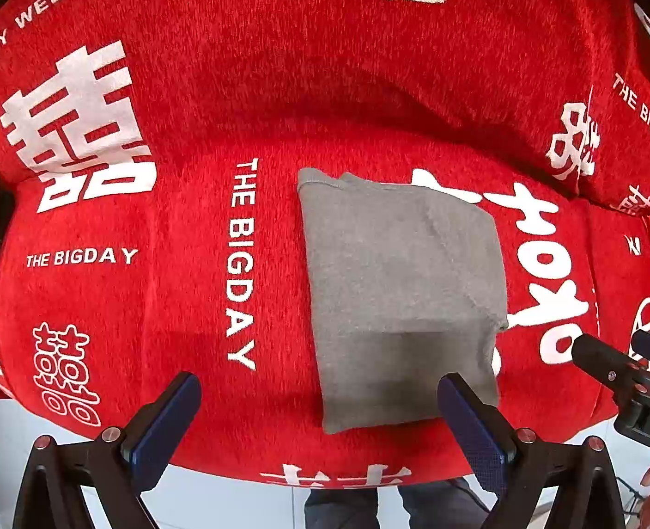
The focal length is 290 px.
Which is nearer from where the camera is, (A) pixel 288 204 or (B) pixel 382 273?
(B) pixel 382 273

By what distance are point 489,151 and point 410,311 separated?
0.335 m

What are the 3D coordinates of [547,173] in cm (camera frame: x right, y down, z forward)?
(41.1, -17.9, 39.0)

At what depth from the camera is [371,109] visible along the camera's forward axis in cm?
35.7

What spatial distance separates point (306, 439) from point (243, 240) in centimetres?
26.1

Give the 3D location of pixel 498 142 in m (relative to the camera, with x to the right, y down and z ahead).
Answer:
(0.281, -0.204, 0.371)

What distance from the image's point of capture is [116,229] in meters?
0.378

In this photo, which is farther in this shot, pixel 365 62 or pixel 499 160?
pixel 499 160

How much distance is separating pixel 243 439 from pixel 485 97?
21.77 inches

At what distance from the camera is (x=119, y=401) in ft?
0.988

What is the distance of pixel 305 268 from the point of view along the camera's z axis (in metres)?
0.344

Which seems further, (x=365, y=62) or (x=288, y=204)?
(x=288, y=204)

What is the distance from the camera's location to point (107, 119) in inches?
12.88

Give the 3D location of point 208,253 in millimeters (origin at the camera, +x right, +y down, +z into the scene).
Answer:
(-153, -17, 355)

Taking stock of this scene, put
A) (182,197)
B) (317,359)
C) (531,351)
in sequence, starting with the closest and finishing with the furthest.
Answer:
(317,359), (531,351), (182,197)

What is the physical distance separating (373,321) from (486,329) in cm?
13.4

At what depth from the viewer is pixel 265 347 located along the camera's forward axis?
0.313 meters

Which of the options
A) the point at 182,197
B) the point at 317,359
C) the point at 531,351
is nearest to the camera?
the point at 317,359

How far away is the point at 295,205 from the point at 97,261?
333 millimetres

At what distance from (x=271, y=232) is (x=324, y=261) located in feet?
0.337

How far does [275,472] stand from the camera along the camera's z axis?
0.292 m

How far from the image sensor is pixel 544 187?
0.419 m

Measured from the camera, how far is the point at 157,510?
61.9 cm
